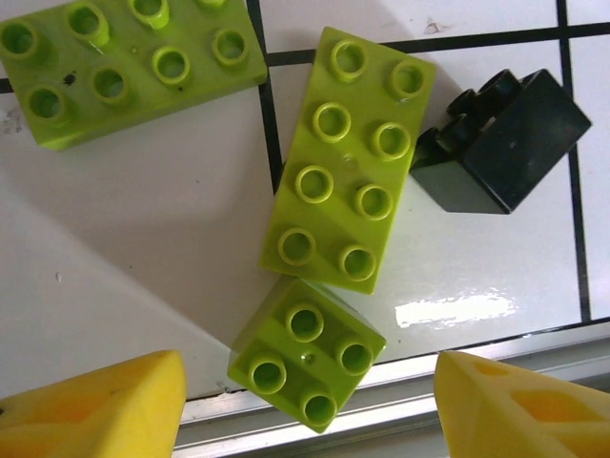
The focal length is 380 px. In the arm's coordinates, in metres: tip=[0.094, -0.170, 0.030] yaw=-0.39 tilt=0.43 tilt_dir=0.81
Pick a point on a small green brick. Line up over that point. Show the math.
Small green brick: at (307, 354)
Spot straight below the gripper: (306, 363)
Offset right in the picture: about 0.000 m
Offset up in the picture: about 0.002 m
Picture right, in the arm's axes = (cos(yaw), sin(yaw)) = (cos(-0.39), sin(-0.39)) = (0.925, -0.380)
Picture up, in the arm's axes = (-sin(yaw), cos(yaw)) = (0.380, 0.925)
Move = offset right * picture right + offset up * picture up = 0.000 * (0.925, -0.380) + 0.002 * (0.380, 0.925) = (0.001, 0.002) m
Target = tip + move = (0.094, -0.170) + (0.001, 0.002) = (0.095, -0.168) m
Distance to move = sqrt(0.001^2 + 0.002^2) = 0.002 m
Lined up before the move (within 0.02 m)? 0.002 < 0.02, so yes
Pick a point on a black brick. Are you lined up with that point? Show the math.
Black brick: at (500, 143)
Spot straight below the gripper: (306, 363)
Offset right in the picture: about 0.045 m
Offset up in the picture: about 0.055 m
Picture right, in the arm's axes = (cos(yaw), sin(yaw)) = (cos(-0.39), sin(-0.39)) = (0.925, -0.380)
Picture up, in the arm's axes = (-sin(yaw), cos(yaw)) = (0.380, 0.925)
Move = offset right * picture right + offset up * picture up = 0.045 * (0.925, -0.380) + 0.055 * (0.380, 0.925) = (0.063, 0.034) m
Target = tip + move = (0.094, -0.170) + (0.063, 0.034) = (0.157, -0.136) m
Distance to move = sqrt(0.063^2 + 0.034^2) = 0.072 m
Lined up (within 0.02 m)? 0.072 >= 0.02, so no
